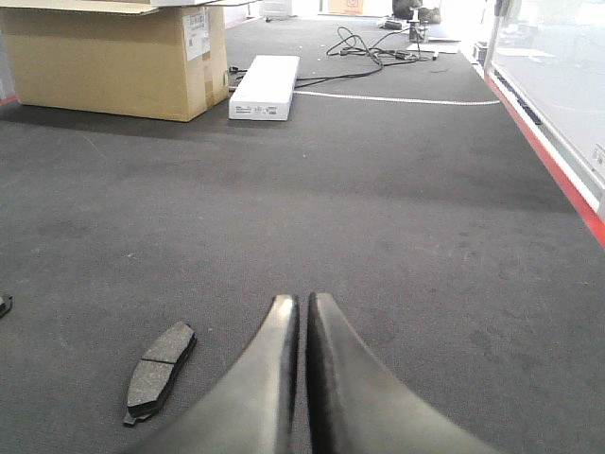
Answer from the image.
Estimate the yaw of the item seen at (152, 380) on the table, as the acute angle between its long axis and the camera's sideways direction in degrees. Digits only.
79
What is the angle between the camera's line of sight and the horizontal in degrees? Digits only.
30
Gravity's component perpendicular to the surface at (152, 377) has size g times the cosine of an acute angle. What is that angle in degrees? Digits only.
0
